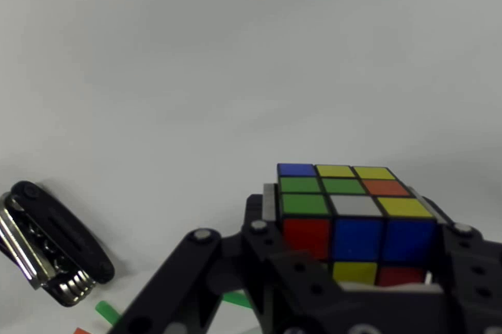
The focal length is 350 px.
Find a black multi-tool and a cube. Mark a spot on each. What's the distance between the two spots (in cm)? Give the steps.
Black multi-tool: pixel (46, 242), depth ≈ 23.4 cm
Cube: pixel (356, 206), depth ≈ 13.0 cm
Gap in the image plane ≈ 18.0 cm
Depth gap = 23.4 − 13.0 = 10.4 cm
Distance = √(gap in the image plane² + depth gap²) = √(18.0² + 10.4²) = 20.8 cm
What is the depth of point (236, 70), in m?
0.215
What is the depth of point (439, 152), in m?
0.237
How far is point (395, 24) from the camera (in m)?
0.205
